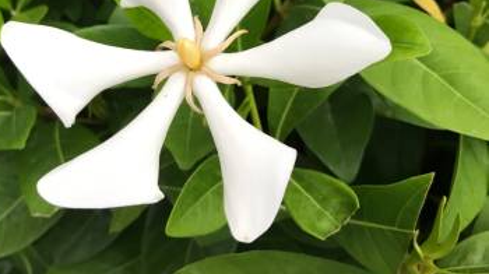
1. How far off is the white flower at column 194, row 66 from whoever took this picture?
Depth: 0.276 meters.
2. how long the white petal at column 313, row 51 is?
Approximately 0.036 meters.
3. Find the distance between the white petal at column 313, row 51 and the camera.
0.252 meters.
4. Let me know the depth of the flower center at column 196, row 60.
The depth is 0.275 meters.
